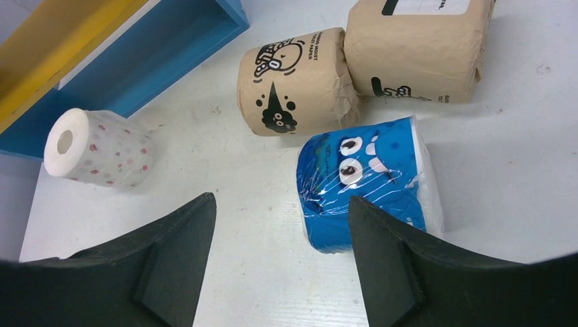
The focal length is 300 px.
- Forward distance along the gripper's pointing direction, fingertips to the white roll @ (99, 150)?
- 8 in
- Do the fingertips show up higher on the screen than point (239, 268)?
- yes
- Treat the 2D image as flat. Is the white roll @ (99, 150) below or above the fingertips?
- above
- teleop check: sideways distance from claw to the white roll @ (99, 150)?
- 11 in to the left
